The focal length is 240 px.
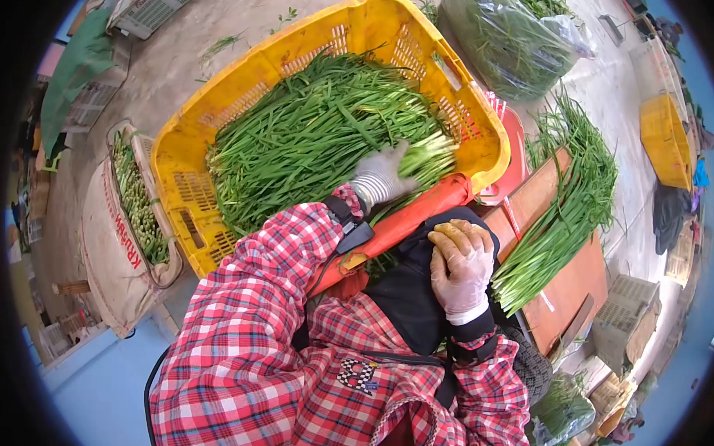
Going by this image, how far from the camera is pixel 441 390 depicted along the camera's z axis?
10.45 inches

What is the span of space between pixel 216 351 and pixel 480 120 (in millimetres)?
533

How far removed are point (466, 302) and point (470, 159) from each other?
0.36 m

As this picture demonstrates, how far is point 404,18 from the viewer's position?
14.85 inches

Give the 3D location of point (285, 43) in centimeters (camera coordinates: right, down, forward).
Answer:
(-15.5, -37.1, 38.4)

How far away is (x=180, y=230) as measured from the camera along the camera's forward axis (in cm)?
42.3

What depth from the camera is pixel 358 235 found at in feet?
1.30

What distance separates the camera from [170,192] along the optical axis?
0.42 meters

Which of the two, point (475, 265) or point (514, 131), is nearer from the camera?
point (475, 265)

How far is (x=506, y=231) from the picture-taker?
0.45 metres

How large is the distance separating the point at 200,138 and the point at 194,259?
1.017ft

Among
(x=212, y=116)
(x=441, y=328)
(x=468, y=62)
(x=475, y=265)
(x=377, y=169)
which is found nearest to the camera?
(x=475, y=265)

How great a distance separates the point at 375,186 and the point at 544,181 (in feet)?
1.35

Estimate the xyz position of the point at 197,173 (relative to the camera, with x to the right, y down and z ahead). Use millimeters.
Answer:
(-438, -133, 543)

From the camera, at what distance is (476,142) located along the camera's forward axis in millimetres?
463

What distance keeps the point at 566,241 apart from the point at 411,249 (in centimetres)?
41.1

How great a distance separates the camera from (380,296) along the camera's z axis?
364mm

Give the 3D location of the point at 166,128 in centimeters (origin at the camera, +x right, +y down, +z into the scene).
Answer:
(-43.5, -20.8, 38.3)

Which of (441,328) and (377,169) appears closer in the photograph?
(441,328)

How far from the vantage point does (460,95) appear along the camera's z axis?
1.345 ft

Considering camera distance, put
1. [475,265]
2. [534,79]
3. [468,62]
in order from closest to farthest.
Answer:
[475,265] < [534,79] < [468,62]

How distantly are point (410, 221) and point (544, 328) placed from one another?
21.63 inches

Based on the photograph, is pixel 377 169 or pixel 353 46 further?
pixel 353 46
